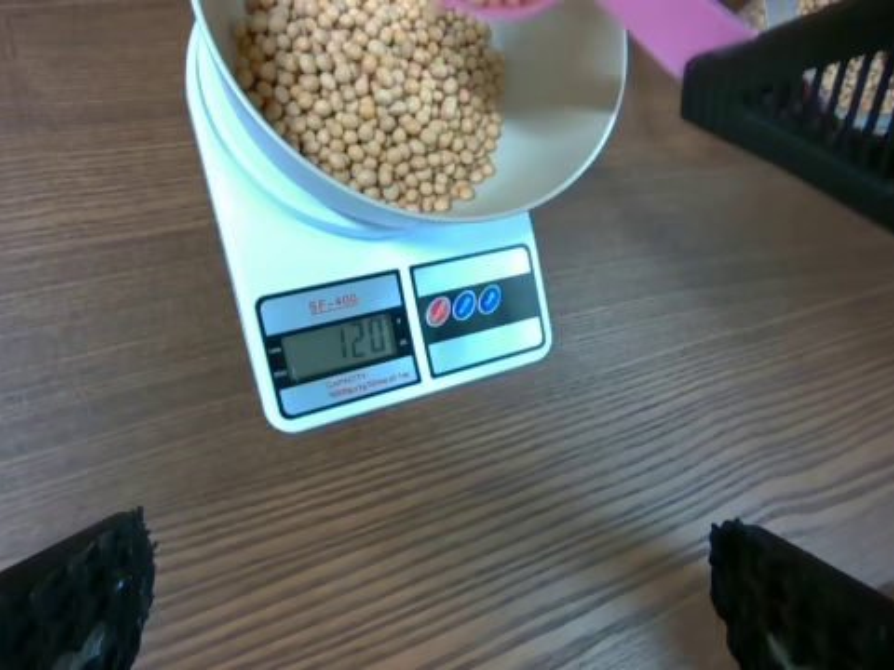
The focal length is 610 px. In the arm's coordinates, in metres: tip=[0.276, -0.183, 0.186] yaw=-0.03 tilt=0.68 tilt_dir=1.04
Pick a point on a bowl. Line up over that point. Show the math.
Bowl: pixel (563, 47)
Going straight down, the gripper lands at: (288, 460)
Gap right in the image ≈ 0.103 m
Gap up in the image ≈ 0.185 m
Image right, in the arm's axes = (cos(yaw), sin(yaw)) = (cos(-0.03), sin(-0.03)) = (1.000, -0.030)
Image up, in the arm's axes = (-sin(yaw), cos(yaw)) = (0.030, 1.000)
Move = gap right × image right + gap up × image up = 0.103 × (1.000, -0.030) + 0.185 × (0.030, 1.000) = (0.109, 0.182) m
Goal = tip + move = (0.276, -0.183) + (0.109, 0.182) = (0.385, -0.001) m
Length of the move = √(0.109² + 0.182²) = 0.212 m
Lined up before the move (within 0.02 m)? 0.212 ≥ 0.02, so no
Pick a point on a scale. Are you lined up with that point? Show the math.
Scale: pixel (393, 313)
Going straight down, the gripper lands at: (288, 460)
Gap right in the image ≈ 0.044 m
Gap up in the image ≈ 0.068 m
Image right, in the arm's axes = (cos(yaw), sin(yaw)) = (cos(-0.03), sin(-0.03)) = (1.000, -0.030)
Image up, in the arm's axes = (-sin(yaw), cos(yaw)) = (0.030, 1.000)
Move = gap right × image right + gap up × image up = 0.044 × (1.000, -0.030) + 0.068 × (0.030, 1.000) = (0.046, 0.067) m
Goal = tip + move = (0.276, -0.183) + (0.046, 0.067) = (0.322, -0.116) m
Length of the move = √(0.046² + 0.067²) = 0.081 m
Lined up (within 0.02 m)? 0.081 ≥ 0.02, so no
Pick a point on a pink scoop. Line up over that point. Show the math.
Pink scoop: pixel (678, 28)
Going straight down, the gripper lands at: (288, 460)
Gap right in the image ≈ 0.081 m
Gap up in the image ≈ 0.129 m
Image right, in the arm's axes = (cos(yaw), sin(yaw)) = (cos(-0.03), sin(-0.03)) = (1.000, -0.030)
Image up, in the arm's axes = (-sin(yaw), cos(yaw)) = (0.030, 1.000)
Move = gap right × image right + gap up × image up = 0.081 × (1.000, -0.030) + 0.129 × (0.030, 1.000) = (0.085, 0.127) m
Goal = tip + move = (0.276, -0.183) + (0.085, 0.127) = (0.361, -0.056) m
Length of the move = √(0.085² + 0.127²) = 0.153 m
Lined up before the move (within 0.02 m)? 0.153 ≥ 0.02, so no
